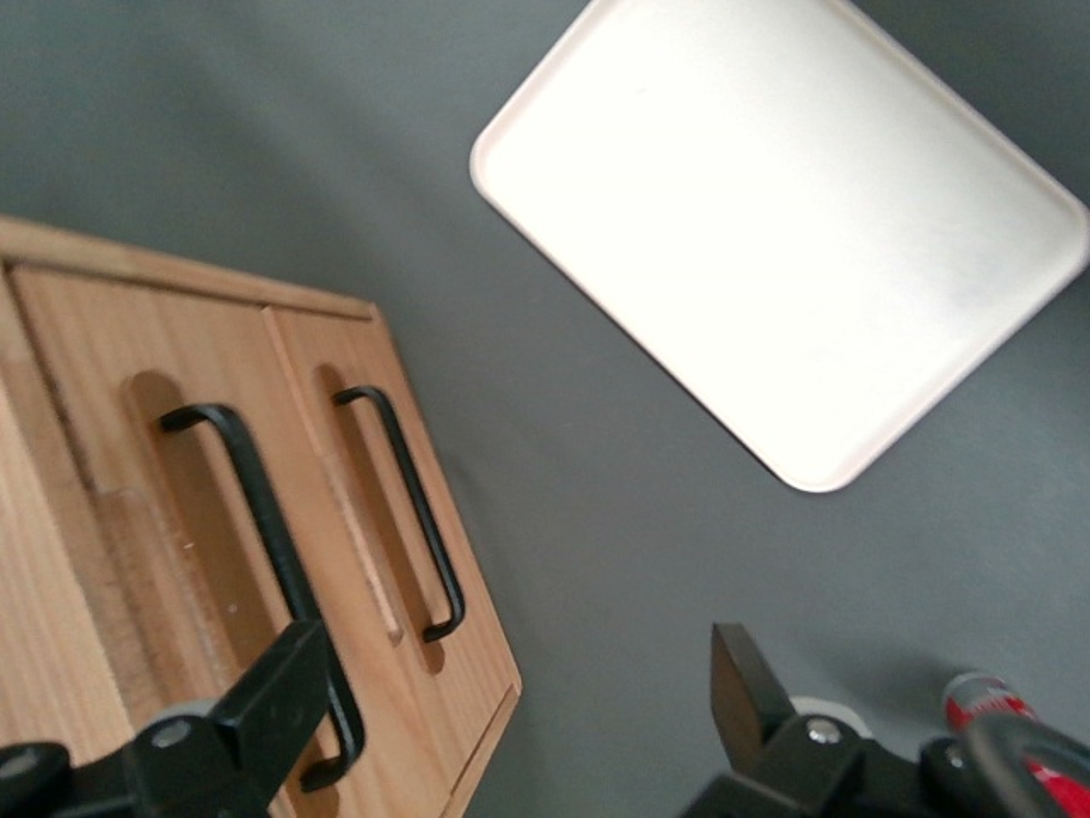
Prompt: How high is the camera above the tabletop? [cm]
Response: 51.6 cm.

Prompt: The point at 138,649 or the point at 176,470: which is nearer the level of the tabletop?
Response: The point at 176,470.

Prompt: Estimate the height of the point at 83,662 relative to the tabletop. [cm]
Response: 33.8 cm.

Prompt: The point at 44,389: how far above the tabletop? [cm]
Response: 32.3 cm.

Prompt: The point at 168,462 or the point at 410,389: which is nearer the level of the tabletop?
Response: The point at 410,389.

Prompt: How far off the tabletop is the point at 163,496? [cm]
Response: 29.0 cm.

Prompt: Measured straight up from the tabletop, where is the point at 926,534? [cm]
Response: 0.0 cm.

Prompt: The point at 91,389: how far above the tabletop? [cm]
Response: 30.3 cm.

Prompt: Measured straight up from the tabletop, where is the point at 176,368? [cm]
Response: 25.5 cm.

